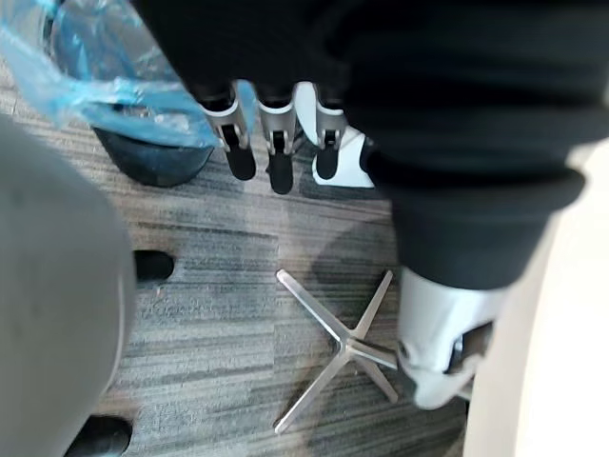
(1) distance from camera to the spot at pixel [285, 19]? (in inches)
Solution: Its depth is about 2.1 inches.
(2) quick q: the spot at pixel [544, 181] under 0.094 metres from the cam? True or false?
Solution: True
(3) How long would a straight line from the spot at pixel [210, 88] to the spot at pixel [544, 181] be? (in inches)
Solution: My estimate is 3.6 inches.
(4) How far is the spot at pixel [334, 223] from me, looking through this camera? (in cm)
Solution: It's 71.4 centimetres away.
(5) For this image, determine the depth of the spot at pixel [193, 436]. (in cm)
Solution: The camera is 53.4 centimetres from the spot at pixel [193, 436].
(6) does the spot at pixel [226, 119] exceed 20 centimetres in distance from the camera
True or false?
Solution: False
